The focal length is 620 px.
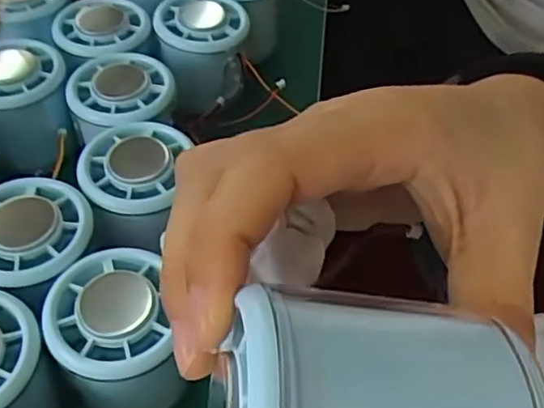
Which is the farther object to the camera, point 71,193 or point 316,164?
point 71,193

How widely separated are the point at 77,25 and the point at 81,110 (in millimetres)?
75

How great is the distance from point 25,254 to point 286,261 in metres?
0.146

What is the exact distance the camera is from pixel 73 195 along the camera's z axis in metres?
0.281

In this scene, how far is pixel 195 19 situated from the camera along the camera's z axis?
373 mm

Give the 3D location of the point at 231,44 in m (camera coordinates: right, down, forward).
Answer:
(-0.024, -0.094, 0.365)

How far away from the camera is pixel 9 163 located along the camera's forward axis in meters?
0.357

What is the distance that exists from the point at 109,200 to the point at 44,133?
9.4 centimetres

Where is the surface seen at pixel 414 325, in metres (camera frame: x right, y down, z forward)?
(0.030, 0.026, 0.135)

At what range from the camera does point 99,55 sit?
0.352 metres

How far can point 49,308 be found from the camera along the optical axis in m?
0.243

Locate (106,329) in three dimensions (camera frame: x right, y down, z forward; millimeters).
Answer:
(-63, 48, 235)

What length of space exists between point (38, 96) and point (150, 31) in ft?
0.258

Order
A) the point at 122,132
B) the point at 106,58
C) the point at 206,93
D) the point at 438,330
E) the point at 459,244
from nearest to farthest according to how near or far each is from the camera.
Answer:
the point at 438,330 < the point at 459,244 < the point at 122,132 < the point at 106,58 < the point at 206,93

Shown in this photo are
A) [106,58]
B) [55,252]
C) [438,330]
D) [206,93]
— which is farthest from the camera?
[206,93]

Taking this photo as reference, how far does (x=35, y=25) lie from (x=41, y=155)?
0.275 ft

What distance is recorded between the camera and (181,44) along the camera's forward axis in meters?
0.360

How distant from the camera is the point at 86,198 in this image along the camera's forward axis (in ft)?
0.923

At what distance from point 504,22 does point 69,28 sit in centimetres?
53.0

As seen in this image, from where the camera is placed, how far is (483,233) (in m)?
0.170

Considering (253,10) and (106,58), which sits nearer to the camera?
(106,58)

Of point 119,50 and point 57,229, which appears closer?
point 57,229

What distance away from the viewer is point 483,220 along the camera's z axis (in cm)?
17.1
